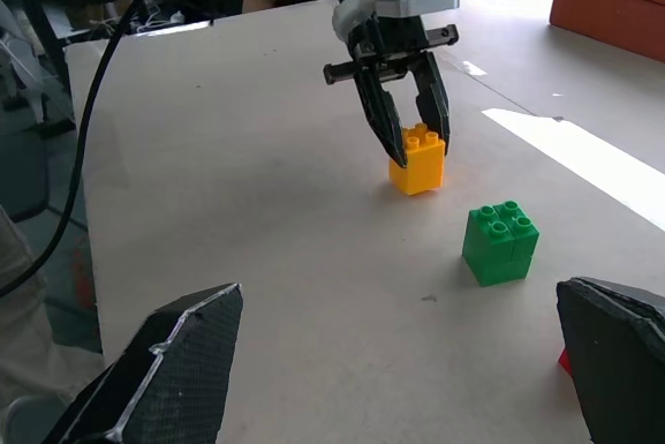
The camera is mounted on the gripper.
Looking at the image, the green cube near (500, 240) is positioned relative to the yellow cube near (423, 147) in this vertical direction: down.
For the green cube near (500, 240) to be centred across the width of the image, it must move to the left.
